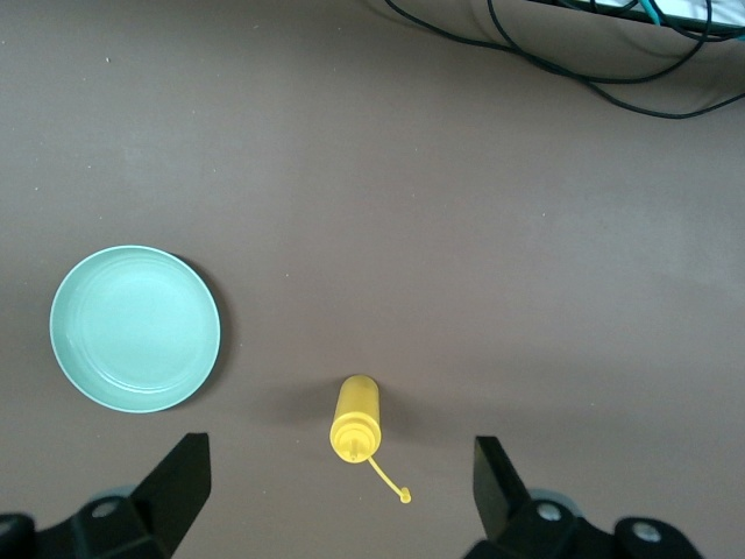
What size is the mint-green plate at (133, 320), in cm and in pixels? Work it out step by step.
Physical size: about 19.7 cm
Edges: (50, 328), (219, 328)
Size in the image = 219 - 50 = 169 px
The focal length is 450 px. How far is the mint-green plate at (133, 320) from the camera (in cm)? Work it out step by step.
Distance = focal length * physical size / size in the image = 450 * 19.7 / 169 = 52.5 cm
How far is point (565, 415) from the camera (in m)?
0.559
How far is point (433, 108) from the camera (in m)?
0.529
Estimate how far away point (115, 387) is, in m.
0.542
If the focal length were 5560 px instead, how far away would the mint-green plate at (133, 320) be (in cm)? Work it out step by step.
Distance = focal length * physical size / size in the image = 5560 * 19.7 / 169 = 648.1 cm
